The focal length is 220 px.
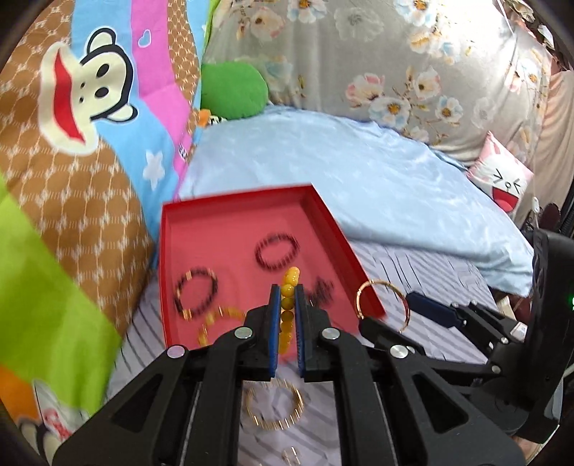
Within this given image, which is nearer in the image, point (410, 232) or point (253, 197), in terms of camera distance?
point (253, 197)

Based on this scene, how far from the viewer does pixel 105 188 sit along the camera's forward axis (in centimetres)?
19.5

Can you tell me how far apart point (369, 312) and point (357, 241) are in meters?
0.163

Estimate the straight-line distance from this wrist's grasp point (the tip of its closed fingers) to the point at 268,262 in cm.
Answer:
17.8

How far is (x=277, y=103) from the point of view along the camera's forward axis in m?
0.941

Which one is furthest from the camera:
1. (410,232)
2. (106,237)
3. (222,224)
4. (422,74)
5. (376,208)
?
(422,74)

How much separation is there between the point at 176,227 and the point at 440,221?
1.860 feet

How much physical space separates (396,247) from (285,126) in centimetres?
60.1

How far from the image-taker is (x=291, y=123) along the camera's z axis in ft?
2.620

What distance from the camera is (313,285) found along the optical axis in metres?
0.294

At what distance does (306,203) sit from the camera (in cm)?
38.1

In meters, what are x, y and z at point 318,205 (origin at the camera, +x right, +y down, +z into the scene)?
(0.050, -0.044, 0.348)

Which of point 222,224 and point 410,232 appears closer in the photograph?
point 222,224

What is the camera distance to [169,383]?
0.048m

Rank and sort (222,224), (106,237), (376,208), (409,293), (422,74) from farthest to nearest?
(422,74) > (376,208) > (222,224) > (106,237) > (409,293)

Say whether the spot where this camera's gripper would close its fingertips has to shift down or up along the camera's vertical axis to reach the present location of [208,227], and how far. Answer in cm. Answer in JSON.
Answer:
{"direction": "up", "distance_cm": 4.5}

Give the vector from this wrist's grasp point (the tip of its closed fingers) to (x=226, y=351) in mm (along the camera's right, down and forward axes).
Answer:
(-20, 5, -65)

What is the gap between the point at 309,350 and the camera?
71mm

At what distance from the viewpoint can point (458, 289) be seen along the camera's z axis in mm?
330

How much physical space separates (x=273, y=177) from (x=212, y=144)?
9.18 inches

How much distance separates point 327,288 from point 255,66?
1004 mm

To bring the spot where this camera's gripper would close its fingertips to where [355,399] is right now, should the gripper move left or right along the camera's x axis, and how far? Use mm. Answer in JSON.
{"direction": "right", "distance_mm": 19}

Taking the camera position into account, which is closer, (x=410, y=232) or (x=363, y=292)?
(x=363, y=292)

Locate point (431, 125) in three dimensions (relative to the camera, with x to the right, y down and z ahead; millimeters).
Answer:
(769, -572, 883)

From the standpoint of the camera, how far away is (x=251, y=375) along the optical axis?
6.3cm

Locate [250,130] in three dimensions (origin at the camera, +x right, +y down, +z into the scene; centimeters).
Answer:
(-12.1, -34.3, 67.4)

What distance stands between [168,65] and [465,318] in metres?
0.603
